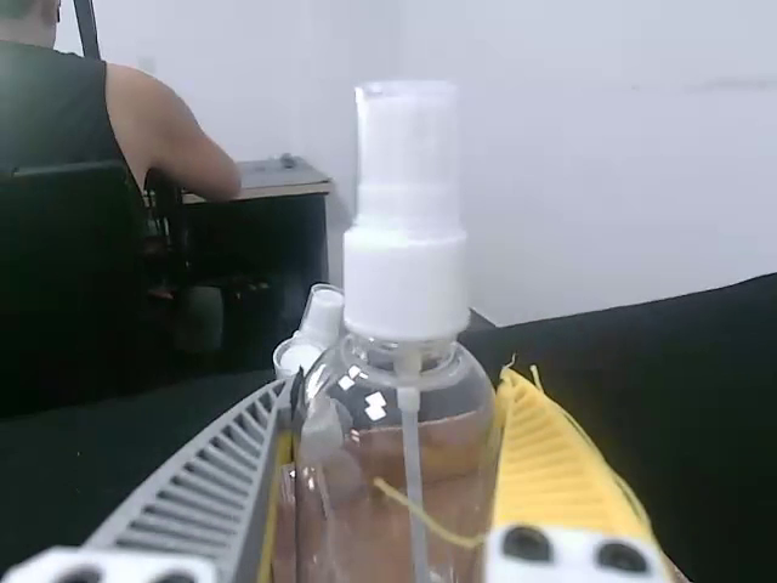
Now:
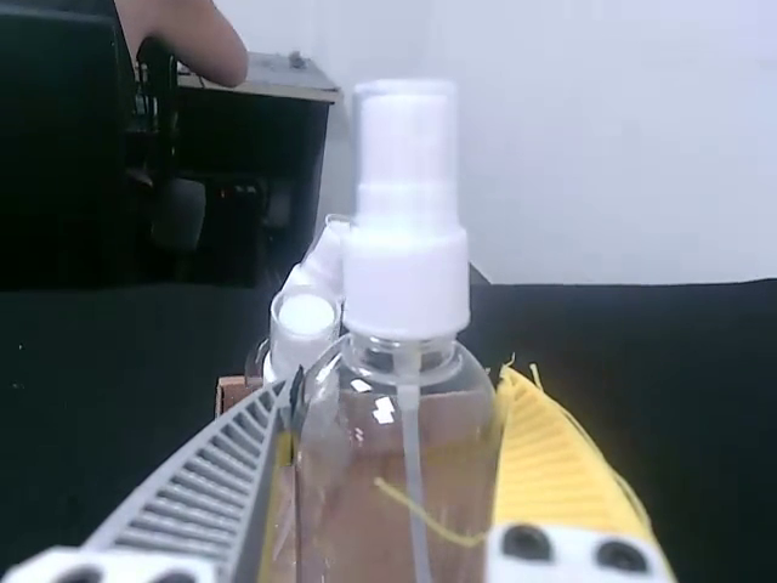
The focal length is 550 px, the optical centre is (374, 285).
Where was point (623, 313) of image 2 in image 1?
[620, 333]
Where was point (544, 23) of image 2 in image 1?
[503, 88]
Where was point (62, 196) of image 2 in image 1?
[94, 320]
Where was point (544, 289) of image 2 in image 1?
[543, 324]
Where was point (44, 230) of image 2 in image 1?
[81, 354]
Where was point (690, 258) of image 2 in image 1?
[684, 272]
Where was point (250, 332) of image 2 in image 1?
hidden
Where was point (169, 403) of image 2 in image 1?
hidden
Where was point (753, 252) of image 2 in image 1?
[740, 254]
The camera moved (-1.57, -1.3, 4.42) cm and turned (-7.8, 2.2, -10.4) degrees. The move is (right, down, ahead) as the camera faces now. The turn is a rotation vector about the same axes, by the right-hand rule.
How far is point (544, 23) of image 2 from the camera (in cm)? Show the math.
Same point in image 1: (503, 88)
Lens distortion: small
Corrected for the turn = (503, 88) rotated by (7.8, -2.2, 10.4) degrees = (530, 28)
Disparity in x = 530 - 544 = -14 px
Pixels from centre = 530 - 374 = 156 px
Depth = (focal length * move right - pixels from centre * move ahead) / disparity = (550 * (-1.57) - 156 * 4.42) / (-14) = (-863.5 - 689.52) / (-14) = -1553.02 / (-14) = 110.9 cm
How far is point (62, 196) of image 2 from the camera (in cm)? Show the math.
Same point in image 1: (94, 320)
Lens distortion: small
Corrected for the turn = (94, 320) rotated by (7.8, -2.2, 10.4) degrees = (70, 191)
Disparity in x = 70 - 62 = 8 px, too small to triangulate
Depth by eye ~ 54.5 cm
